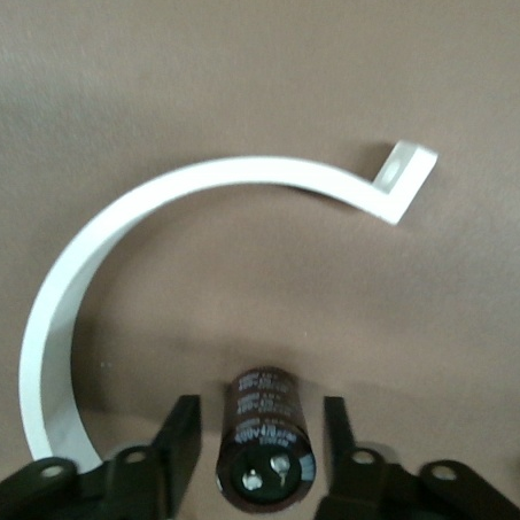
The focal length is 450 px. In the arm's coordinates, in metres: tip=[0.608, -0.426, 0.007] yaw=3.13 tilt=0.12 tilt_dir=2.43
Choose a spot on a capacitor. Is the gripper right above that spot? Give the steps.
Capacitor: at (268, 436)
Going straight down, the gripper lands at: (260, 437)
Error right in the image ≈ 0.002 m
Error up in the image ≈ 0.020 m
Image right, in the arm's axes = (cos(yaw), sin(yaw)) = (cos(3.13), sin(3.13)) = (-1.000, 0.012)
Image up, in the arm's axes = (-sin(yaw), cos(yaw)) = (-0.012, -1.000)
Move = error right · image right + error up · image up = 0.002 · (-1.000, 0.012) + 0.020 · (-0.012, -1.000) = (-0.002, -0.020) m
Target = tip + move = (0.608, -0.426) + (-0.002, -0.020) = (0.606, -0.446) m
Distance to move = √((-0.002)² + (-0.020)²) = 0.02010 m
Lined up (within 0.02 m)? 0.02010 ≥ 0.02, so no
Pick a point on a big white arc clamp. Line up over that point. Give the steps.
Big white arc clamp: at (90, 253)
Going straight down, the gripper lands at: (260, 437)
Error right in the image ≈ -0.050 m
Error up in the image ≈ 0.072 m
Image right, in the arm's axes = (cos(yaw), sin(yaw)) = (cos(3.13), sin(3.13)) = (-1.000, 0.012)
Image up, in the arm's axes = (-sin(yaw), cos(yaw)) = (-0.012, -1.000)
Move = error right · image right + error up · image up = -0.050 · (-1.000, 0.012) + 0.072 · (-0.012, -1.000) = (0.049, -0.073) m
Target = tip + move = (0.608, -0.426) + (0.049, -0.073) = (0.657, -0.499) m
Distance to move = √(0.049² + (-0.073)²) = 0.088 m
Already lined up (within 0.02 m)? 0.088 ≥ 0.02, so no
